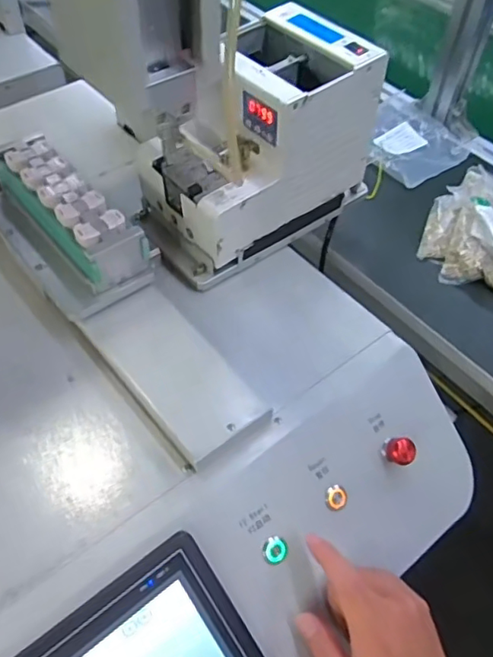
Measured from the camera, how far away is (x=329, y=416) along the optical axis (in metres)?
0.48

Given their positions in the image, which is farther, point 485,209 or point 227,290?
point 485,209

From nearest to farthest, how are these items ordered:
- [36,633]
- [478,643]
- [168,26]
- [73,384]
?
[36,633] → [168,26] → [73,384] → [478,643]

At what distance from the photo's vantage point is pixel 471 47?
0.79m

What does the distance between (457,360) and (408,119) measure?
444mm

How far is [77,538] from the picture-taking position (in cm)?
39.8

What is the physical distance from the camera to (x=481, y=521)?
49.44 inches

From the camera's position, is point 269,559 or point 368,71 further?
point 368,71

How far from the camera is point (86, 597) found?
380 millimetres

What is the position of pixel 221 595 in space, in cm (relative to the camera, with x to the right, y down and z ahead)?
(-1.9, 20.1, 41.5)

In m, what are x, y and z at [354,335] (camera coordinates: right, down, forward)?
(0.100, 0.007, 0.523)

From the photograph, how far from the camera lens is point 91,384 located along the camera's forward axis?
484mm

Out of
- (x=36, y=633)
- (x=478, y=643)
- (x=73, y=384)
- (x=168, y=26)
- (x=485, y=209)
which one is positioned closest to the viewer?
(x=36, y=633)

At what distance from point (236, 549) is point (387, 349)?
22.5 centimetres

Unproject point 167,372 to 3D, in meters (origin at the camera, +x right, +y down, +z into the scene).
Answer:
(-0.066, 0.038, 0.469)

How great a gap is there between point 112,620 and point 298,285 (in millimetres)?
333

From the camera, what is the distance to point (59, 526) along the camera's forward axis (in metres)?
0.40

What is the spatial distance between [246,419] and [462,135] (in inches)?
24.99

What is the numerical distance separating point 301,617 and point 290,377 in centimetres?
19.2

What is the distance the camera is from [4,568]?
384mm

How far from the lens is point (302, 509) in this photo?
1.499 ft

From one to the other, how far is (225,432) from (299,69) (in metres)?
0.34
